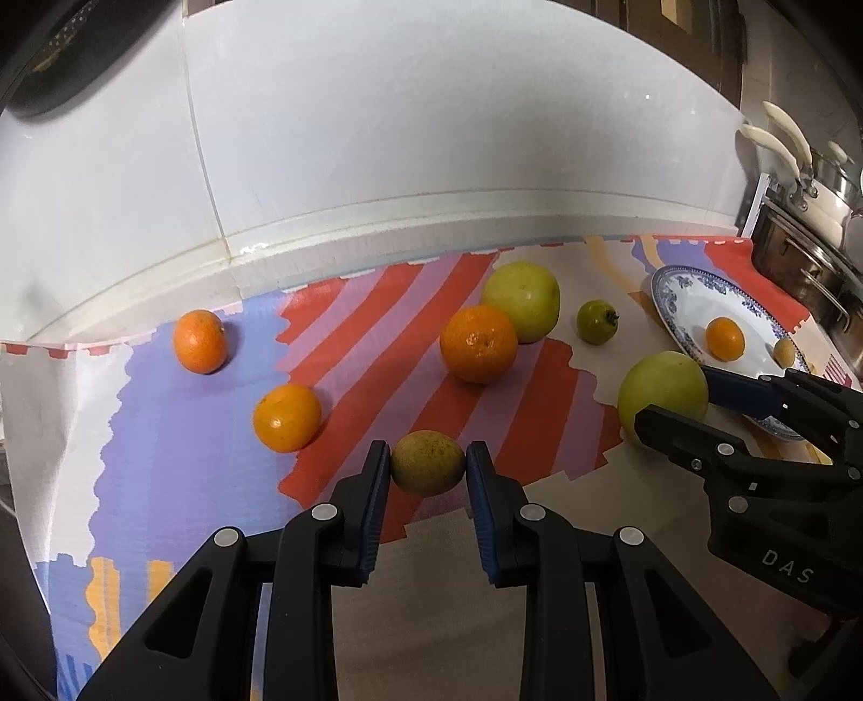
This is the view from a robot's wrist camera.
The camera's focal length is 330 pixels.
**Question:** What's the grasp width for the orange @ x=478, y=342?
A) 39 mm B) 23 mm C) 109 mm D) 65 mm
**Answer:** A

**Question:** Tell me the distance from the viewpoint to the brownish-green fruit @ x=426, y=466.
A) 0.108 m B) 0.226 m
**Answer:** A

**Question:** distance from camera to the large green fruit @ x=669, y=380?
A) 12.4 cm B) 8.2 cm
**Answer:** A

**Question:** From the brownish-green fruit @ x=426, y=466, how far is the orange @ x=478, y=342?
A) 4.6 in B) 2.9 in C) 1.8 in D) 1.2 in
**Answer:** B

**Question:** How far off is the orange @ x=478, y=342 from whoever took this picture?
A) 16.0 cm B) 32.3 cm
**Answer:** A

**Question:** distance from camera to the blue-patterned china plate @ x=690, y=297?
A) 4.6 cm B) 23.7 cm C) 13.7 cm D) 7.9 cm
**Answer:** B

